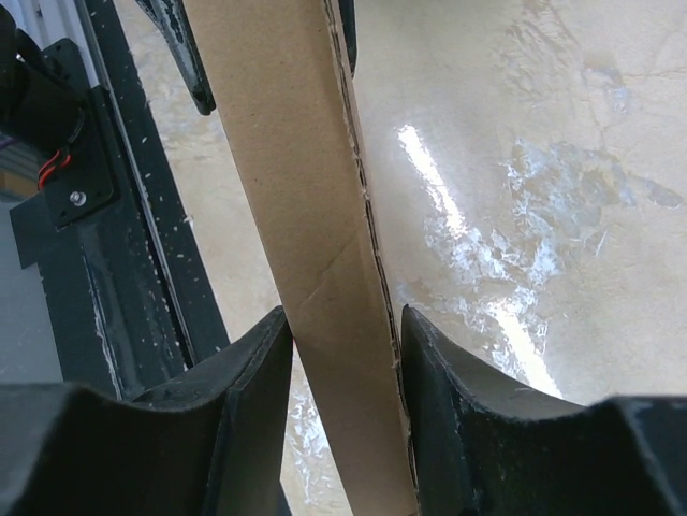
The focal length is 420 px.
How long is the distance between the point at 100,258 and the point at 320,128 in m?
0.352

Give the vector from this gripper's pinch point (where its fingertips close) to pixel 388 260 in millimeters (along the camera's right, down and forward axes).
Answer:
(28, -21, 170)

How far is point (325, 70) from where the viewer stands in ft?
0.305

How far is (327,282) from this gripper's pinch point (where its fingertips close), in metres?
0.039

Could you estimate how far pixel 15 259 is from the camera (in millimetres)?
396

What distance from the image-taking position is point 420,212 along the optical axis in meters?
0.321

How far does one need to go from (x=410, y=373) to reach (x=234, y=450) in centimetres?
7.0

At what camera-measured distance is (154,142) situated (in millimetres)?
393

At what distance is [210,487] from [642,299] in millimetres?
298

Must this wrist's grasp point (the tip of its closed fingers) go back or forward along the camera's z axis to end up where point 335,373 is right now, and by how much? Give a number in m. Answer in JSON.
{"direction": "back", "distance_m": 0.025}

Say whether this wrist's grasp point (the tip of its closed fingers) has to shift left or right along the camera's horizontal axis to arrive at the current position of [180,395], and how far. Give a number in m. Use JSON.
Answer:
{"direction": "left", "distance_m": 0.028}

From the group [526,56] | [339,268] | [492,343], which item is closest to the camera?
[339,268]

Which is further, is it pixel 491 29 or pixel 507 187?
pixel 491 29

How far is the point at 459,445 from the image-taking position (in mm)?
76

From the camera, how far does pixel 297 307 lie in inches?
4.58

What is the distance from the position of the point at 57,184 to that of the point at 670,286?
51.0 centimetres

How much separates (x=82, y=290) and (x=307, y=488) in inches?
10.14

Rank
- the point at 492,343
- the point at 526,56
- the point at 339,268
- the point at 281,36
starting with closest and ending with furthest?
the point at 281,36
the point at 339,268
the point at 492,343
the point at 526,56

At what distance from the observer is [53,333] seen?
0.368 metres

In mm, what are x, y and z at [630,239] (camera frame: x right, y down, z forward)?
(189, -17, 283)

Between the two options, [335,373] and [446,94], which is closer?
[335,373]

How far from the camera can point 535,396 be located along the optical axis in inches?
2.87

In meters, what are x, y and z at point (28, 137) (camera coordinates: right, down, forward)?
(-0.284, -0.112, 0.367)

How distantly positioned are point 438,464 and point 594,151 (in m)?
0.286

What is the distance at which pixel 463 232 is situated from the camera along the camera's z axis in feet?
1.017

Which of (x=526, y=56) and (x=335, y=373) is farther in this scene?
(x=526, y=56)

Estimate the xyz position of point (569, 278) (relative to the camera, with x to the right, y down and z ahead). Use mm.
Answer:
(149, 10, 287)
